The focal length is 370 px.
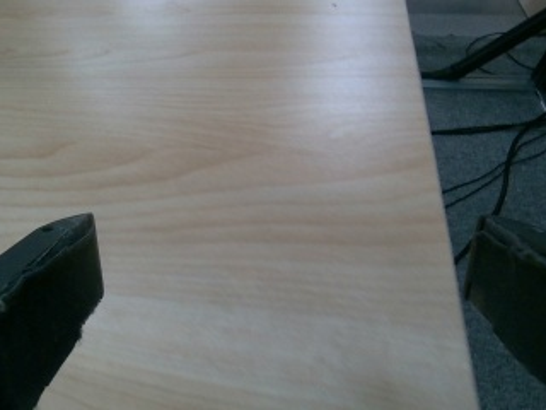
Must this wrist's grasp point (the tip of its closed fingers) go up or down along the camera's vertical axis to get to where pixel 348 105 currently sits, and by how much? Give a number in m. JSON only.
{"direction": "up", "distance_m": 0.066}

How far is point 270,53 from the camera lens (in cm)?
25.0

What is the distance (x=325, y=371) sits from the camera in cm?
13.0

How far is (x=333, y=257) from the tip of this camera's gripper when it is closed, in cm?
5.1

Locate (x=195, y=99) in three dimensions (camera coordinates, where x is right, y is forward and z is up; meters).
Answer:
(-0.048, 0.224, 0.064)

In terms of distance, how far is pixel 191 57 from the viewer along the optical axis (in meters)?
0.253

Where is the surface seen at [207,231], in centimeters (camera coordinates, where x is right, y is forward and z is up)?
(-3.0, 16.6, -1.2)

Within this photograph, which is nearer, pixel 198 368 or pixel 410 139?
pixel 198 368

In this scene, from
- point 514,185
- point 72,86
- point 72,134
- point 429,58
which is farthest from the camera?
point 429,58

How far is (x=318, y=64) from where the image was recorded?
241 mm

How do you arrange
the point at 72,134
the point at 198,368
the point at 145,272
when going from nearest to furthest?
the point at 198,368 → the point at 145,272 → the point at 72,134

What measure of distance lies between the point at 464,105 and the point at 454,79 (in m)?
0.121

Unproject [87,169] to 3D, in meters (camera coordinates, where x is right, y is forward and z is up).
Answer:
(-0.099, 0.192, 0.019)

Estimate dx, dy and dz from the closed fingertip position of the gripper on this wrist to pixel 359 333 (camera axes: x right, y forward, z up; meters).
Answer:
(0.029, 0.024, -0.039)

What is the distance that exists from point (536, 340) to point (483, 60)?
133.4cm

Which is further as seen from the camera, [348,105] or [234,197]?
[348,105]

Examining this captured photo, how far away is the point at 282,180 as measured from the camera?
0.599ft

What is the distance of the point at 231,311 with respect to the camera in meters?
0.143

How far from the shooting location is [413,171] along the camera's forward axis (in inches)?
7.21

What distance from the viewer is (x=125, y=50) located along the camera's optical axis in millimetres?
263

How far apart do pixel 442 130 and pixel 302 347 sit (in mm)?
1098

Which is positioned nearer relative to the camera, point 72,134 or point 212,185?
point 212,185

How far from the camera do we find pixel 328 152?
0.632ft

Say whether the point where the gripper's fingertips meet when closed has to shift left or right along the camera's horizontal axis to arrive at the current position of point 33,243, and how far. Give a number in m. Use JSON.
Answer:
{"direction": "left", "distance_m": 0.050}

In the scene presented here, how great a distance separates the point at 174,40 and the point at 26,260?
244 millimetres

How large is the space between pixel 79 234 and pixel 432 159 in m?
0.165

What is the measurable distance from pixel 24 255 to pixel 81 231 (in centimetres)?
1.4
